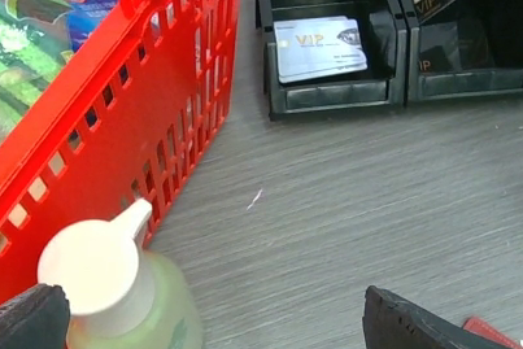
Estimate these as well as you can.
<question>Would a left-to-right scan of this photo reach the greyish credit card @ x=316, y=47 before the pale green bottle @ x=136, y=334?</question>
<answer>no</answer>
<question>If the greyish credit card @ x=316, y=47 is nudged a bit to the right in the camera view, does the horizontal gap between it and the pale green bottle @ x=136, y=334 shrink?</question>
<answer>no</answer>
